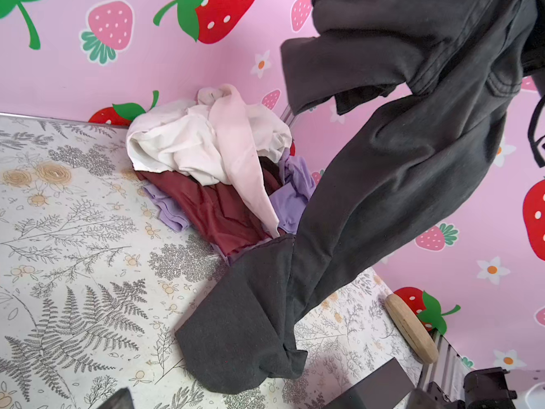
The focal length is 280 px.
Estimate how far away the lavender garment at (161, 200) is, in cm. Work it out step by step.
Actual size ≈ 9.5 cm
Opposite edges: (150, 184), (181, 230)
Size in pixels = √((181 − 150)² + (230 − 184)²) = 55 px
Depth = focal length × actual size / size in pixels = 280 × 9.5 / 55 = 48.4 cm
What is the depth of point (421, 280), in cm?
75.6
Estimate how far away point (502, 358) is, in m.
0.69
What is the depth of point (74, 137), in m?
0.45
